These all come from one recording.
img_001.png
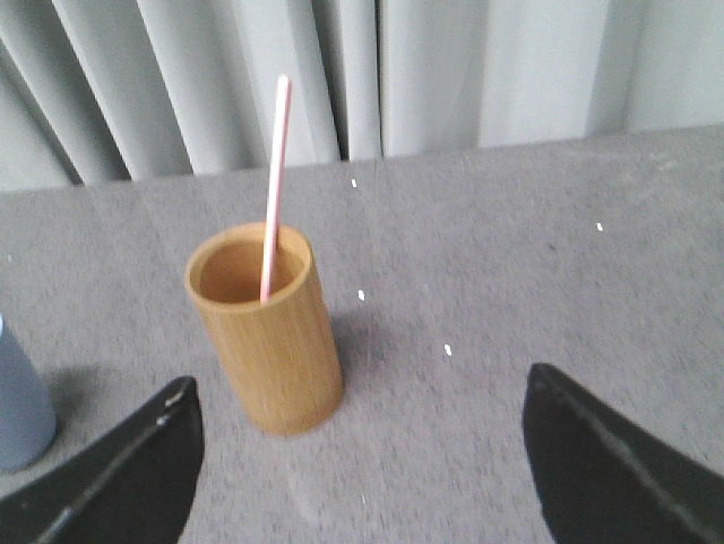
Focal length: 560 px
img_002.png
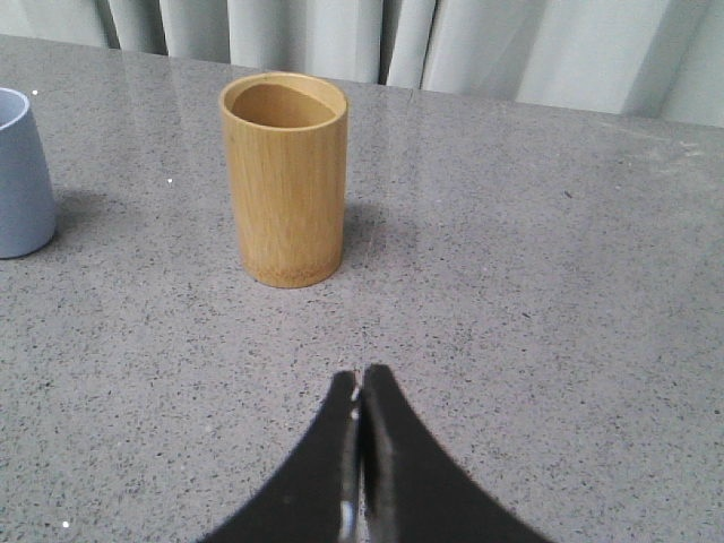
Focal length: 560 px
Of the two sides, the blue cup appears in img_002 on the left.
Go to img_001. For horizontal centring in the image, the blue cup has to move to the right.
